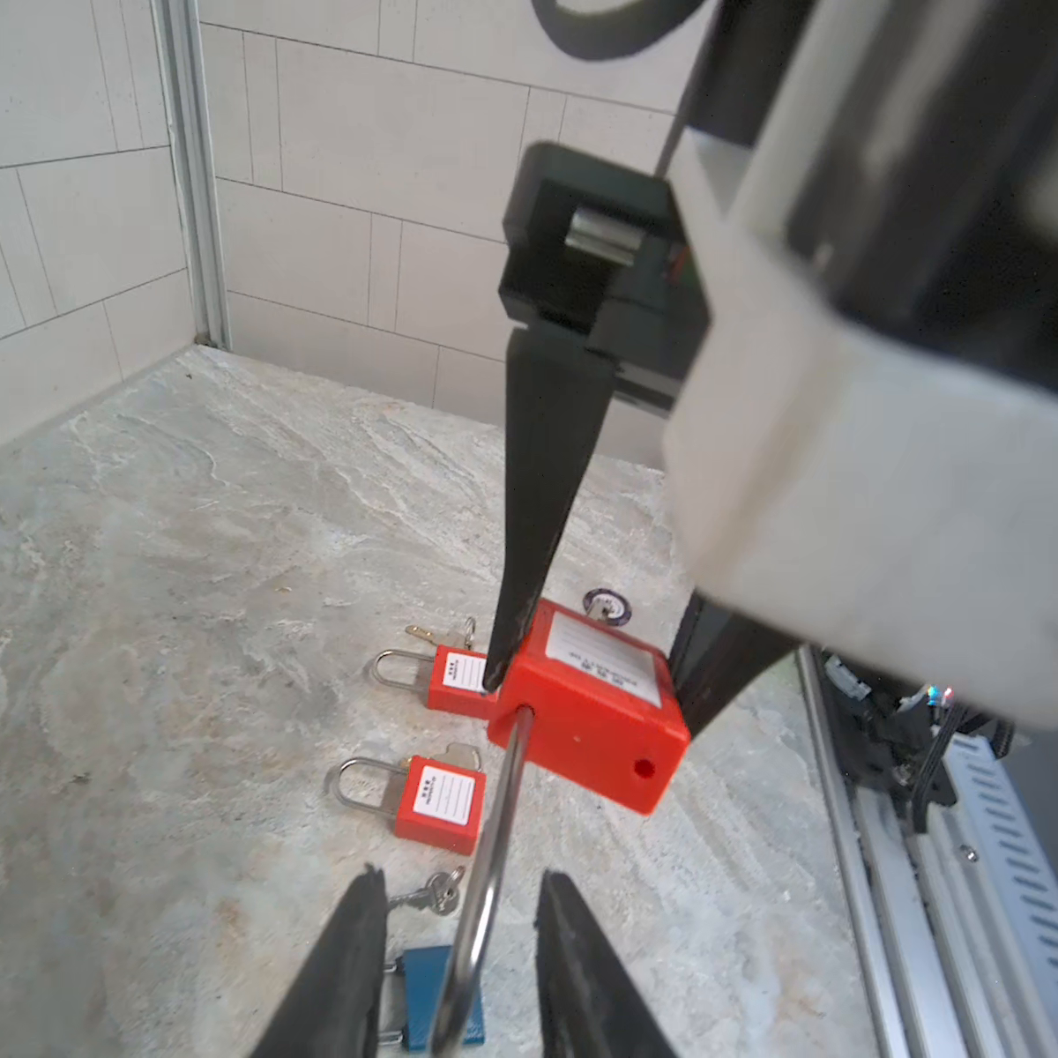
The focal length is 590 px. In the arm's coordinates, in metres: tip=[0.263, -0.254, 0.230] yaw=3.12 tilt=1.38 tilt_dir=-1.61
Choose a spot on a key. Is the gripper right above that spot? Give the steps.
Key: at (438, 897)
Going straight down, the gripper lands at: (453, 904)
Offset right in the picture ≈ 0.015 m, after correcting for the viewing angle (in raw pixels, the point is left of the landing spot)
Offset up in the picture ≈ 0.102 m
Picture right, in the arm's axes = (cos(yaw), sin(yaw)) = (cos(3.12), sin(3.12)) = (-1.000, 0.022)
Picture up, in the arm's axes = (-sin(yaw), cos(yaw)) = (-0.022, -1.000)
Move = offset right · picture right + offset up · picture up = 0.015 · (-1.000, 0.022) + 0.102 · (-0.022, -1.000) = (-0.017, -0.102) m
Target = tip + move = (0.263, -0.254) + (-0.017, -0.102) = (0.246, -0.356) m
Length of the move = √((-0.017)² + (-0.102)²) = 0.103 m
Lined up (within 0.02 m)? 0.103 ≥ 0.02, so no
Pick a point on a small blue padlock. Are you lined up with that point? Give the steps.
Small blue padlock: at (420, 964)
Going straight down, the gripper lands at: (453, 904)
Offset right in the picture ≈ 0.006 m, after correcting for the viewing angle (in raw pixels, the point is left of the landing spot)
Offset up in the picture ≈ 0.068 m, after correcting for the viewing angle (in raw pixels, the point is below the landing spot)
Picture right, in the arm's axes = (cos(yaw), sin(yaw)) = (cos(3.12), sin(3.12)) = (-1.000, 0.022)
Picture up, in the arm's axes = (-sin(yaw), cos(yaw)) = (-0.022, -1.000)
Move = offset right · picture right + offset up · picture up = 0.006 · (-1.000, 0.022) + 0.068 · (-0.022, -1.000) = (-0.007, -0.068) m
Target = tip + move = (0.263, -0.254) + (-0.007, -0.068) = (0.256, -0.322) m
Length of the move = √((-0.007)² + (-0.068)²) = 0.068 m
Lined up (within 0.02 m)? 0.068 ≥ 0.02, so no
